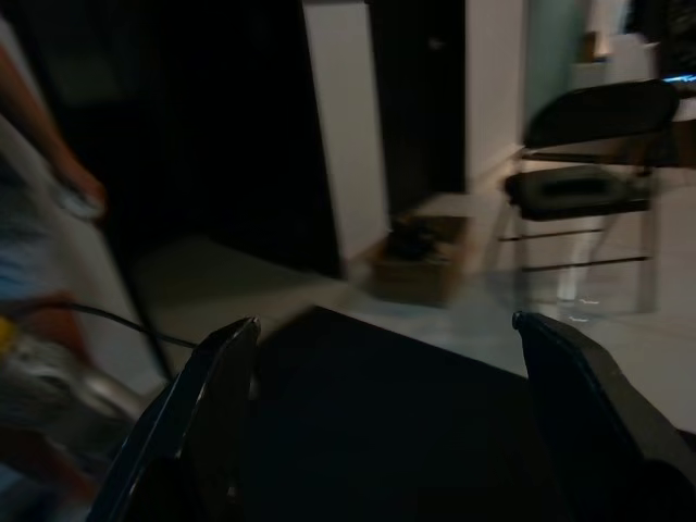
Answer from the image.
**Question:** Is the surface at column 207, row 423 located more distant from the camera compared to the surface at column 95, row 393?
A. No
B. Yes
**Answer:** A.

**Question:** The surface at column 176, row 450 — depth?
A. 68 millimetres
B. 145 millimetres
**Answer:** A.

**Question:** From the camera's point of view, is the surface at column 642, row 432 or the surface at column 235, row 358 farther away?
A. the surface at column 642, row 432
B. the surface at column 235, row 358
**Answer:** B.

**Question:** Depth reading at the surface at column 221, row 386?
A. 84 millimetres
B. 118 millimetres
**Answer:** A.

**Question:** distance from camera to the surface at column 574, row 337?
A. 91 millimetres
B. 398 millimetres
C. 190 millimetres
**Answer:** A.

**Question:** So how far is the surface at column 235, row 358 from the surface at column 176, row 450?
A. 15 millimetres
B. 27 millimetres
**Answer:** B.

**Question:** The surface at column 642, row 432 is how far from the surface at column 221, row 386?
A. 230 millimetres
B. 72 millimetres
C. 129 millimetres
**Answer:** B.

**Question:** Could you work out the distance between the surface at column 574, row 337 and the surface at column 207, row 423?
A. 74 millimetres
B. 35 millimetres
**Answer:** A.

